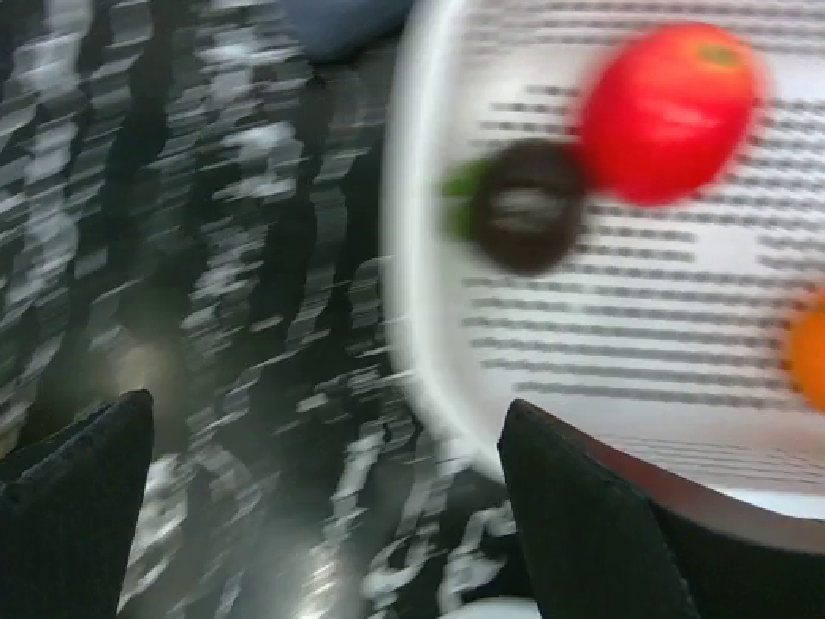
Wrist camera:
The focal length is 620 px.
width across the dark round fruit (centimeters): 4.8
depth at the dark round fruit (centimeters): 27.0
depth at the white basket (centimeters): 32.1
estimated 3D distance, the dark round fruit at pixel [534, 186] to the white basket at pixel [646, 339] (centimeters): 11.4
